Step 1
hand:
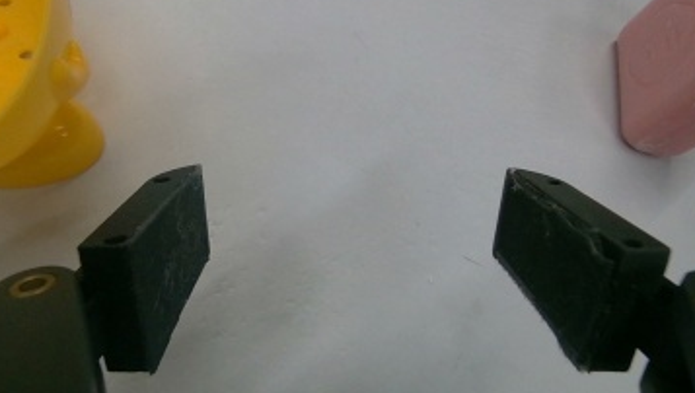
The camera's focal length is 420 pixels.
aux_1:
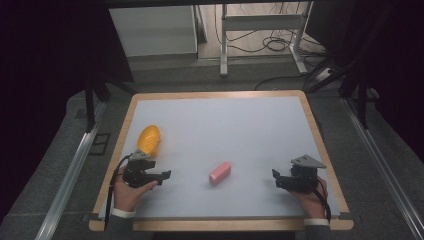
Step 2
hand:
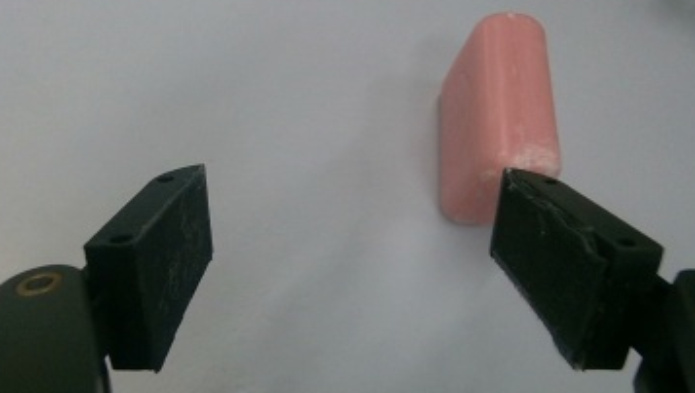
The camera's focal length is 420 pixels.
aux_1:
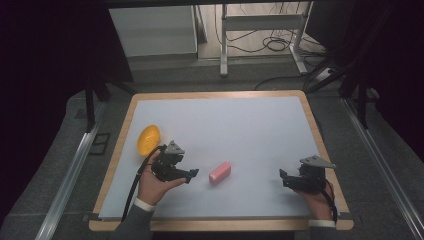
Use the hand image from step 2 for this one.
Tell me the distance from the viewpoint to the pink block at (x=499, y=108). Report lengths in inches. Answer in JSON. {"estimate_in": 6.3}
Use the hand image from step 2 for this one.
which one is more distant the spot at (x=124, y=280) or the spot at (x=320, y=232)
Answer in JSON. {"estimate": "spot at (x=320, y=232)"}
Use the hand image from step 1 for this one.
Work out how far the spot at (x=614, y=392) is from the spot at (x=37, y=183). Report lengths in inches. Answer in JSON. {"estimate_in": 8.0}
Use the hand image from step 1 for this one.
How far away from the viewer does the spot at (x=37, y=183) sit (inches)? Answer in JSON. {"estimate_in": 5.1}
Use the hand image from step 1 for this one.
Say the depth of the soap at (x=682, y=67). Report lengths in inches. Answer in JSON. {"estimate_in": 6.9}
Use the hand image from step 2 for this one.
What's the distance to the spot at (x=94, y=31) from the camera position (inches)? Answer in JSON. {"estimate_in": 8.3}
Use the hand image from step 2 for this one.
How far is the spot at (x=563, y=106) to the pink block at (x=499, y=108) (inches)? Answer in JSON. {"estimate_in": 3.7}
